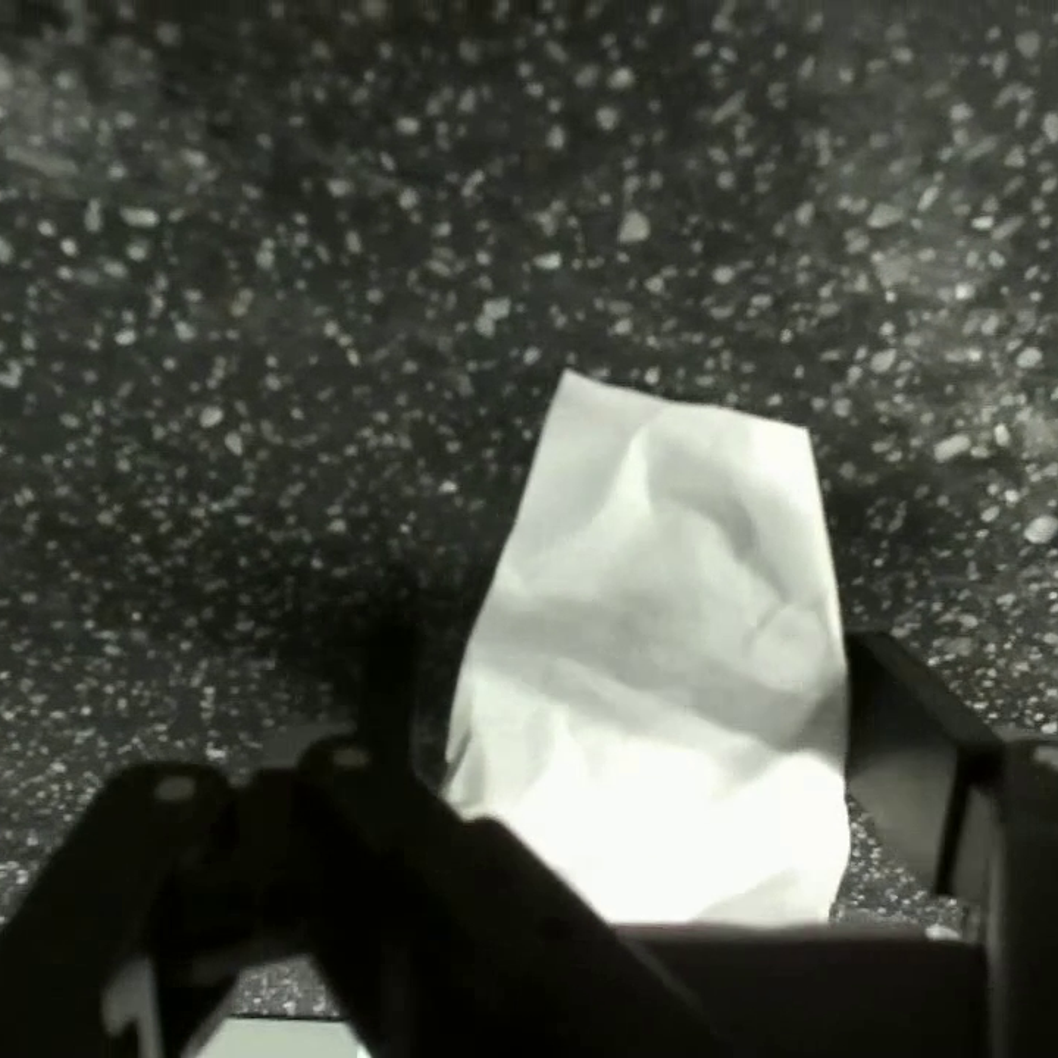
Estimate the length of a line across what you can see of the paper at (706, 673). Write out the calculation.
Real size ≈ 5.4 cm
Edge pixels: (478, 621), (846, 706)
Size in the image = √((846 − 478)² + (706 − 621)²) = 378 px
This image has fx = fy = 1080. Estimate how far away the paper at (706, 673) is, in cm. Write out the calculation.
Distance from the camera = focal length × real size ÷ size in the image = 1080 × 5.4 ÷ 378 = 15.4 cm
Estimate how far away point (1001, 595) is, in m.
0.16
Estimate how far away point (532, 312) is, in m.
0.12
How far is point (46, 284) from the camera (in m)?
0.12
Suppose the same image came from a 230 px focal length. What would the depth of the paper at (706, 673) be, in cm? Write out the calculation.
Distance from the camera = focal length × real size ÷ size in the image = 230 × 5.4 ÷ 378 = 3.3 cm
